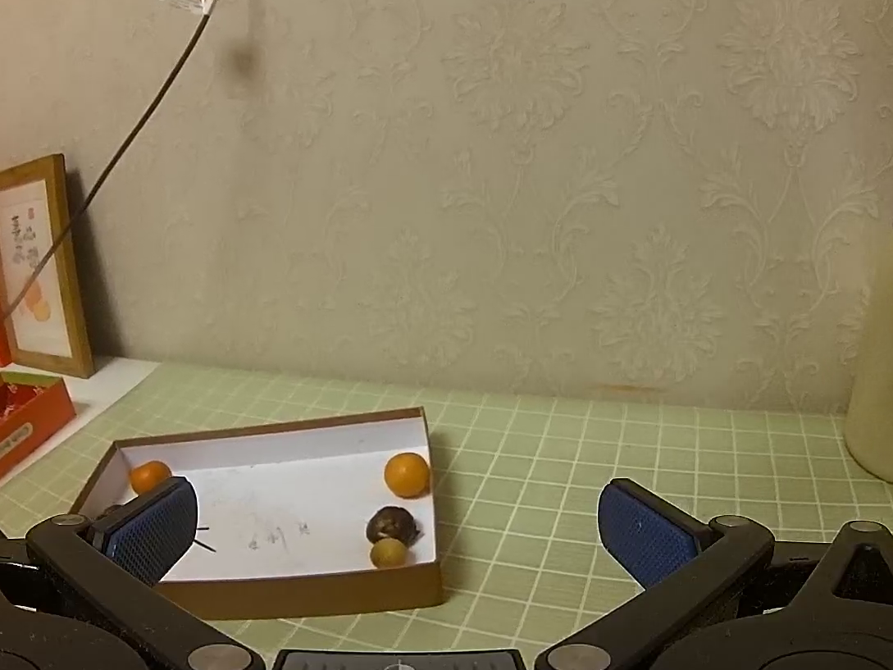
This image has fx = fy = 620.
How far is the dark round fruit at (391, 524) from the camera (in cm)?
49.6
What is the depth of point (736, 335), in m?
0.556
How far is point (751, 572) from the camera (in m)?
0.075
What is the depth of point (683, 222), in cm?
53.5
